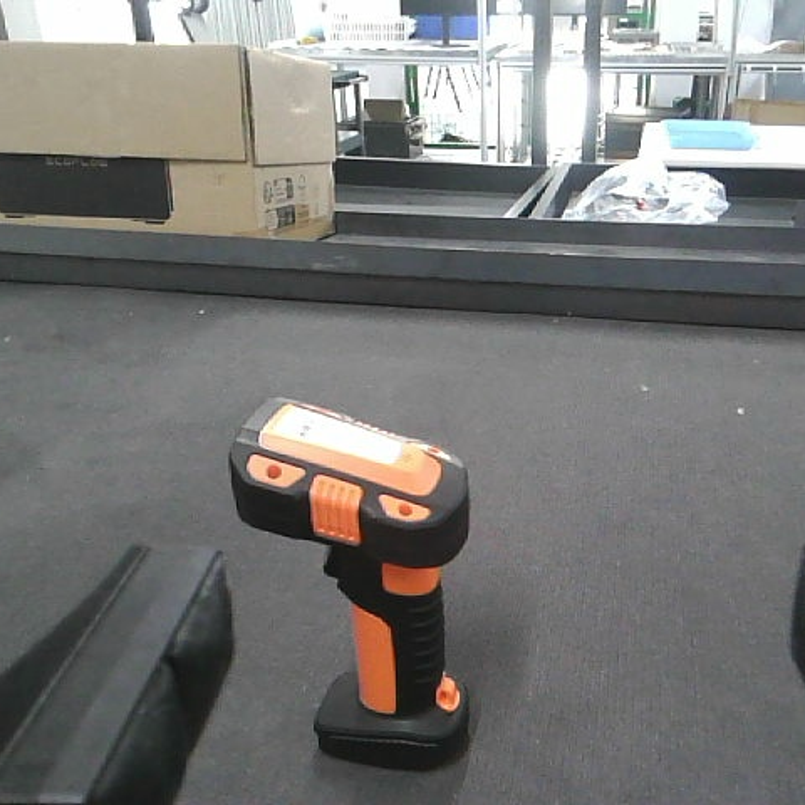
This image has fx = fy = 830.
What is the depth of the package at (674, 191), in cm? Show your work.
True span ≈ 25.7 cm
Opposite edges: (586, 188), (724, 193)
Span in the image = √((724 − 586)² + (193 − 188)²) = 138 px
Distance = focal length × true span ÷ span in the image = 830 × 25.7 ÷ 138 = 154.6 cm
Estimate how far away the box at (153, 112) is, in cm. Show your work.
True span ≈ 21.3 cm
Opposite edges: (149, 230), (156, 46)
Span in the image = √((156 − 149)² + (230 − 46)²) = 184 px
Distance = focal length × true span ÷ span in the image = 830 × 21.3 ÷ 184 = 96.1 cm
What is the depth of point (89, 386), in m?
0.814
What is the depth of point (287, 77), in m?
1.044
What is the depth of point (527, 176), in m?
1.757
